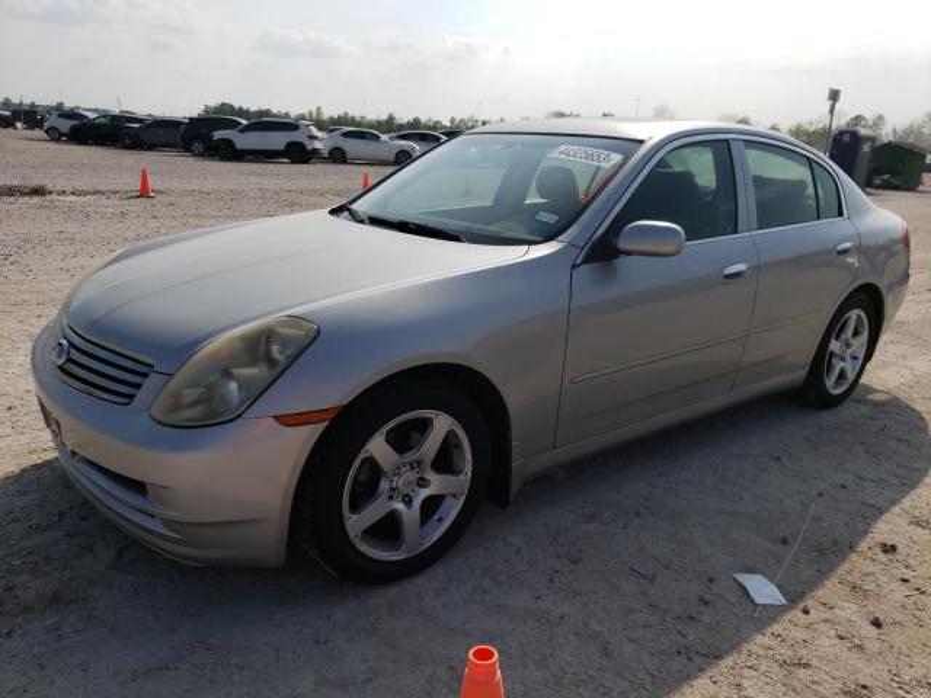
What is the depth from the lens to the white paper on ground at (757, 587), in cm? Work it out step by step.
Edge pixels: (733, 574), (787, 604)
Physical span across the view ≈ 23.1 cm
Span in the image = √((787 − 733)² + (604 − 574)²) = 62 px
Focal length ≈ 790 px
Depth = focal length × physical span ÷ span in the image = 790 × 23.1 ÷ 62 = 294.3 cm
